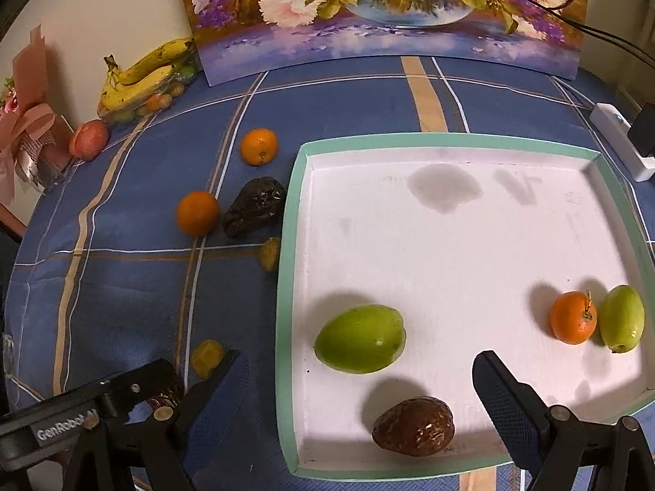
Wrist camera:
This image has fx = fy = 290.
Which way does the dark brown fruit @ column 416, row 428 slide in the picture if it's pulled away from the orange @ column 572, row 312, right or left?
left
Which of the orange @ column 572, row 312 or the dark brown fruit @ column 416, row 428 survives longer if the picture is cropped upward from its bottom?
the orange
If this photo were rotated 180 degrees, which side of the orange @ column 572, row 312 would the green fruit @ column 366, row 337 be on: right or left?
right
